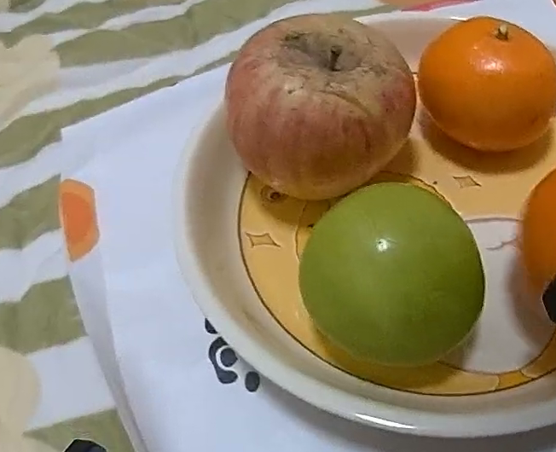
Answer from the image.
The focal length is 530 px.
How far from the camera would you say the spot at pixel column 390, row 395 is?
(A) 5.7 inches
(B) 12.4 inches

(A)

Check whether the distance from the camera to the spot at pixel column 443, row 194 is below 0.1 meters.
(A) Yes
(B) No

(B)

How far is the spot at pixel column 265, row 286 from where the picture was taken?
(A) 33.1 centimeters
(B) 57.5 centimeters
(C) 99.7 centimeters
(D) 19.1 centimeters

(D)

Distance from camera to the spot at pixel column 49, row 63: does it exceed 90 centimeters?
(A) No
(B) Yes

(A)

